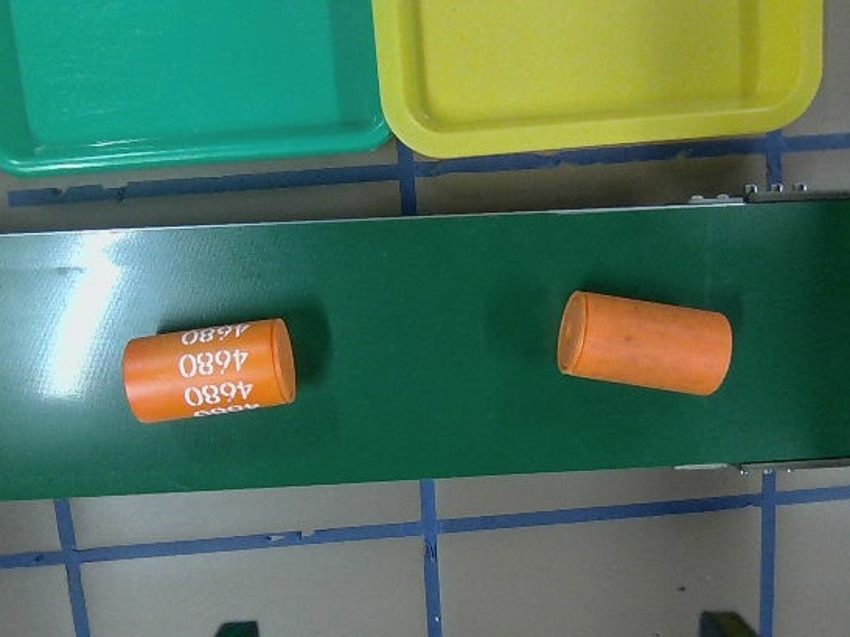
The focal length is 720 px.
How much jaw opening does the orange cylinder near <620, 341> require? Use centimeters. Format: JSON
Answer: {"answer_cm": 4.5}
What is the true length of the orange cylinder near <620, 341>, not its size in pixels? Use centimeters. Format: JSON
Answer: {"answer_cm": 9.0}
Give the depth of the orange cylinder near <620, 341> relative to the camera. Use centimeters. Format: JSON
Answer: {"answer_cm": 38.3}
